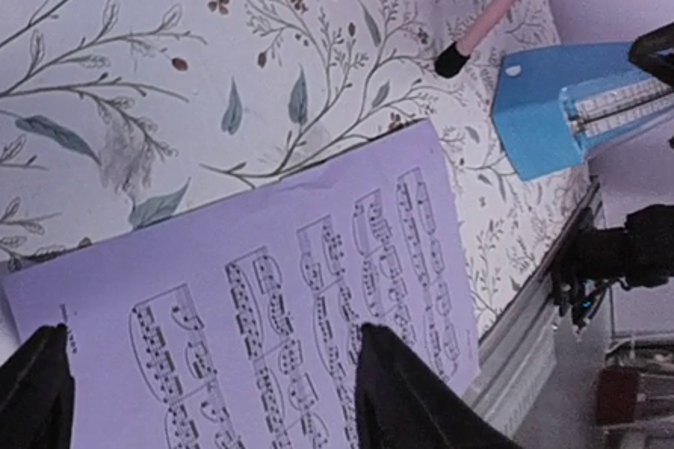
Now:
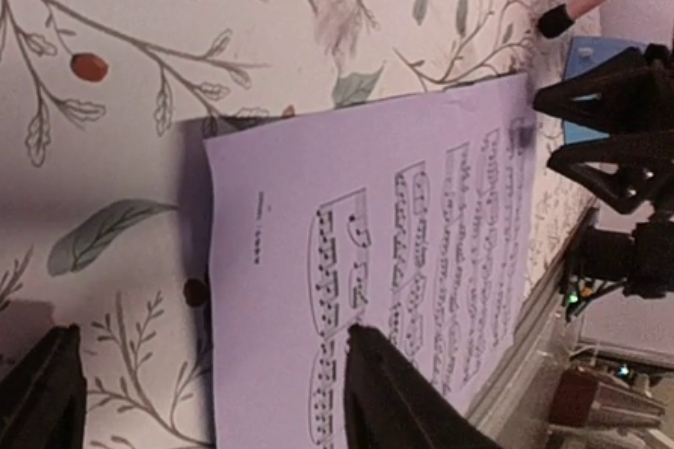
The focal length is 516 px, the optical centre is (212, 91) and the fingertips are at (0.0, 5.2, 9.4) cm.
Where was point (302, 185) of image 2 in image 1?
[108, 293]
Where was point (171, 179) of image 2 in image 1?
out of view
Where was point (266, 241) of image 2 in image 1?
[80, 336]
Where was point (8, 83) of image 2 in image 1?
out of view
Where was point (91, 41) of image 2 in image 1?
out of view
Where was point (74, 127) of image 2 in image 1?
out of view
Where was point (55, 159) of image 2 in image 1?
out of view
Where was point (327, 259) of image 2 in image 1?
[154, 343]
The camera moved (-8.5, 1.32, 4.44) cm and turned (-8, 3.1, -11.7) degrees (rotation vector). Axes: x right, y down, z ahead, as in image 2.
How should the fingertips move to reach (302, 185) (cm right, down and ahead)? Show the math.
Match in image 1: (108, 293)
Lens distortion: large, but it has little effect on this depth
Corrected for the turn = (108, 293) rotated by (8, -3.1, 11.7) degrees = (53, 189)
Shift in x = 53 - 302 = -249 px
Pixels from centre = 53 - 212 = -159 px
Depth = (focal length · move right - pixels from centre · move ahead) / shift = (516 · (-8.5) - (-159) · 4.44) / (-249) = (-4386 - (-705.96)) / (-249) = -3680.04 / (-249) = 14.8 cm
Right of the camera = (x - centre x) · depth / focal length = (302 - 212) · 14.8 / 516 = 2.6 cm
Down from the camera = (y - centre y) · depth / focal length = (185 - 91) · 14.8 / 516 = 2.7 cm
Offset = (right, down, depth) - fingertips = (2.6, 2.7, 14.8) - (0.0, 5.2, 9.4) = (2.6, -2.5, 5.4) cm
Between the fingers? no
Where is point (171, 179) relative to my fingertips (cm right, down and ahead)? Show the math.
Match in image 1: out of view, so can't triangulate
Depth by eye ≈ 11.3 cm
Right of the camera = (x - centre x) · depth / focal length = (171 - 212) · 11.3 / 516 = -0.9 cm
Down from the camera = (y - centre y) · depth / focal length = (179 - 91) · 11.3 / 516 = 1.9 cm
Offset = (right, down, depth) - fingertips = (-0.9, 1.9, 11.3) - (0.0, 5.2, 9.4) = (-0.9, -3.3, 1.9) cm
Between the fingers? no
